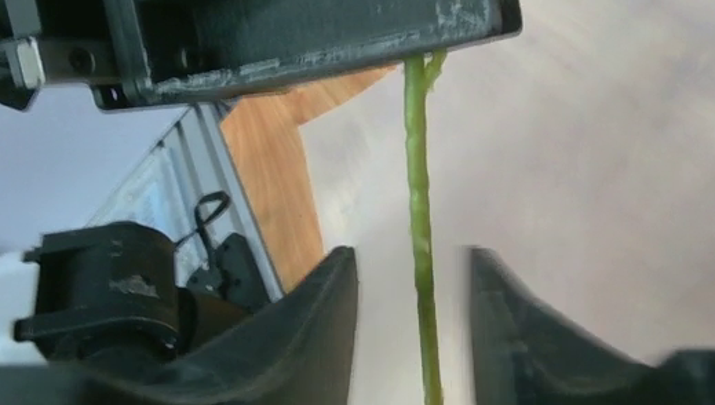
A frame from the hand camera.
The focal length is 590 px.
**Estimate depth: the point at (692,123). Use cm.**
28.7

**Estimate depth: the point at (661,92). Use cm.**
30.4

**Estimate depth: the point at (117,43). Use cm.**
13.9

